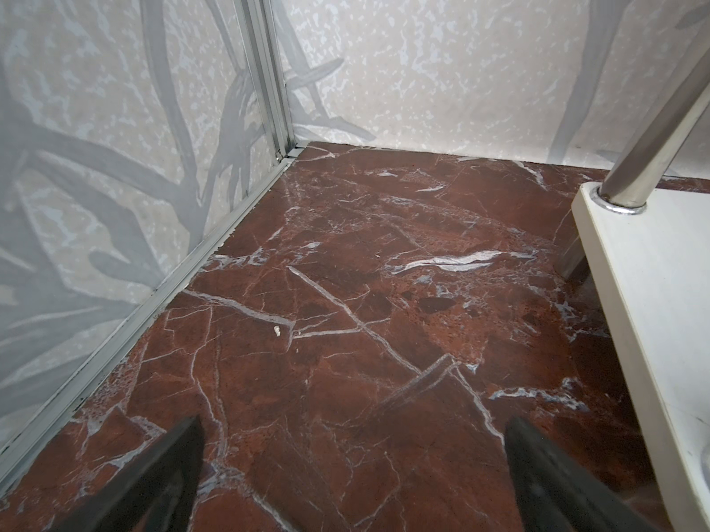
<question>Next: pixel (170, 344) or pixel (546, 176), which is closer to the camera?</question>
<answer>Pixel (170, 344)</answer>
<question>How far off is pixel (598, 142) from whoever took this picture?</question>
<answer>Approx. 365 mm</answer>
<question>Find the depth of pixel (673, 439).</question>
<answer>Approx. 105 mm</answer>
